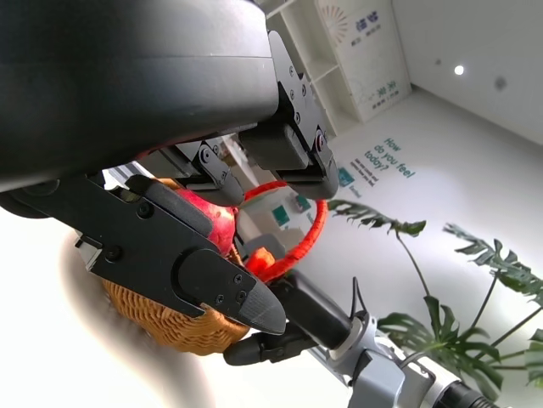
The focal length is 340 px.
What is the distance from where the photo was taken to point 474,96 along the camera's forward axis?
10.137 feet

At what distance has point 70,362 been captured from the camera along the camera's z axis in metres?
0.239

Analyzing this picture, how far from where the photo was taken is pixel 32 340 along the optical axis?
8.77 inches

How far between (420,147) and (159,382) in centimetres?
355.4

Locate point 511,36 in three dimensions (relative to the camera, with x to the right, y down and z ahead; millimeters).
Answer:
(1665, -1190, 2359)

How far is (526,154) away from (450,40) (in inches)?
46.19

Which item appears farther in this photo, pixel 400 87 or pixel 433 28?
pixel 400 87

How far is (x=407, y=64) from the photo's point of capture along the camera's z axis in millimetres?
3806

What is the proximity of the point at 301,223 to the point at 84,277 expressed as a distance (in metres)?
3.324

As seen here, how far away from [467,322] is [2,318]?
2606 millimetres

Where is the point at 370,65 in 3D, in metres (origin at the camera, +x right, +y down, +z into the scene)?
(1.058, -1.552, 3.760)

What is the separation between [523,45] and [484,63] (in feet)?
1.398

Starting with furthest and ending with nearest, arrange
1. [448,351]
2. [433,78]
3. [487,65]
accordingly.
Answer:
[433,78], [487,65], [448,351]

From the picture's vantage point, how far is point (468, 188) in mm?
2848

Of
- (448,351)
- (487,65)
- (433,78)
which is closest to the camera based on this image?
(448,351)

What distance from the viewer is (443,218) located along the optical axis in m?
2.806

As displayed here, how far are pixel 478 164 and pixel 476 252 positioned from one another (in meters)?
1.369

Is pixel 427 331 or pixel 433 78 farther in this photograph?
pixel 433 78

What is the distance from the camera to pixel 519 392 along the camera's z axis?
1865 mm

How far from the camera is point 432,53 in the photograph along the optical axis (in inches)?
129.34

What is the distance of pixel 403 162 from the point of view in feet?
11.132

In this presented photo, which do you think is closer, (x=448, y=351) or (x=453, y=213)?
(x=448, y=351)

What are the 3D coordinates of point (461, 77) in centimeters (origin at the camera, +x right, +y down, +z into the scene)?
(172.5, -117.8, 310.9)
